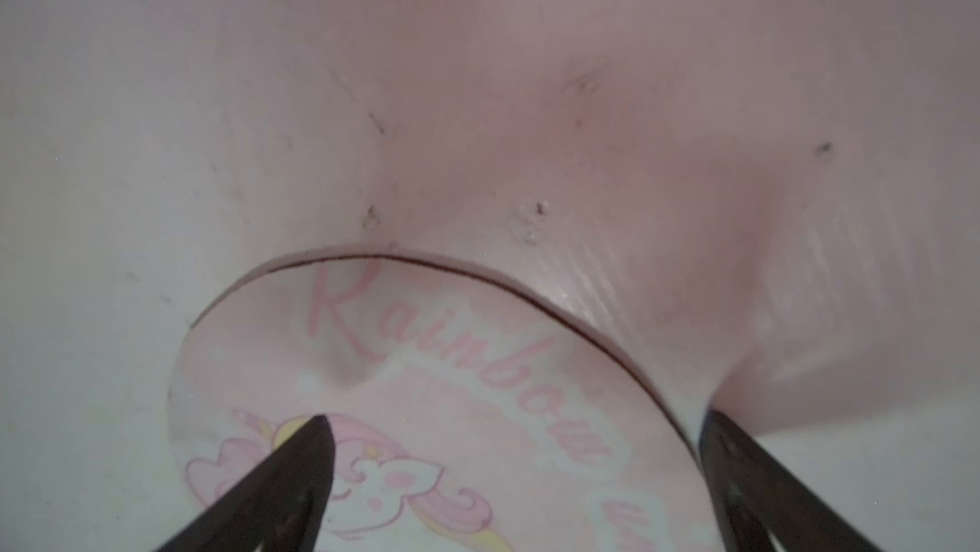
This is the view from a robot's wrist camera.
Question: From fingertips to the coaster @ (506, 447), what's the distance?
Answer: 1.7 cm.

